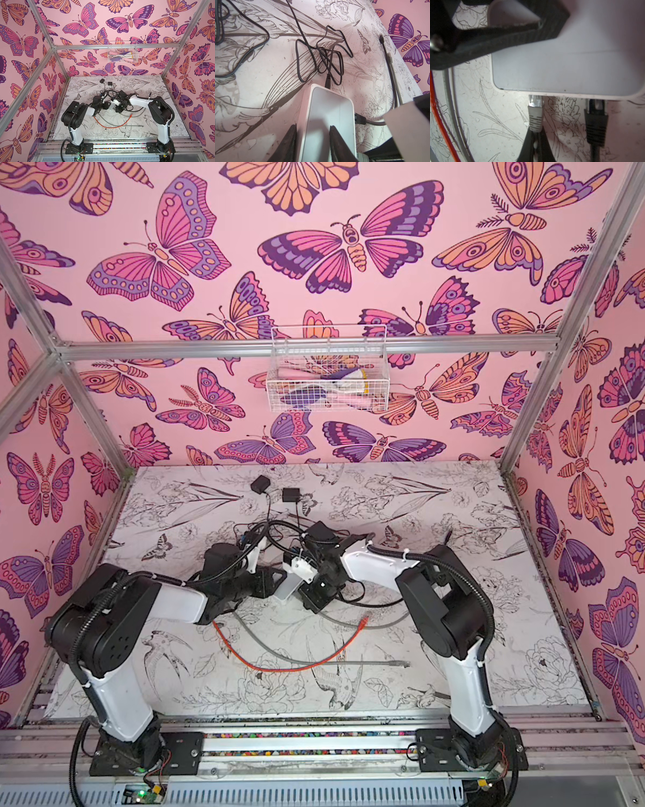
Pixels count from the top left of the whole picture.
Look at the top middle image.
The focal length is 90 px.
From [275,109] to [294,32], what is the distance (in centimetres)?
11.4

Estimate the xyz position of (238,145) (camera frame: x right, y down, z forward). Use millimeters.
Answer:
(-70, 51, 70)

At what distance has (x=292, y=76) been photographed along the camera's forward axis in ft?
0.39

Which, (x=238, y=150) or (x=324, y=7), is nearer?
(x=238, y=150)

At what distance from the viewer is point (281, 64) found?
4.45 inches

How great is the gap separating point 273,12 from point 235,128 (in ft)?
0.49

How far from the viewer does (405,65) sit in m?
0.52

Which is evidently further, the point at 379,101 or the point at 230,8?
the point at 379,101

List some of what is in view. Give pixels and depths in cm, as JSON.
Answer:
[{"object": "white switch", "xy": [330, 106], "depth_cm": 10.6}]

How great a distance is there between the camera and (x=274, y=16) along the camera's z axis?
0.13 m

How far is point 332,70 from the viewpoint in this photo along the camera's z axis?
17.0 centimetres

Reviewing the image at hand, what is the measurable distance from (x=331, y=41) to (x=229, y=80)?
0.18 metres

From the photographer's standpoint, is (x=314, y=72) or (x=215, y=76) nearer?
(x=215, y=76)

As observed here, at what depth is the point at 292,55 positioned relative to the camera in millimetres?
128

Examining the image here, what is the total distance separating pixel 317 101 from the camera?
98 millimetres

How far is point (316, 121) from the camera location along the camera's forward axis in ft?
0.30

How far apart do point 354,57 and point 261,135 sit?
22.6 centimetres

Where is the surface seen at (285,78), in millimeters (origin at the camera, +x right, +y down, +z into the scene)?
(-47, -3, 111)
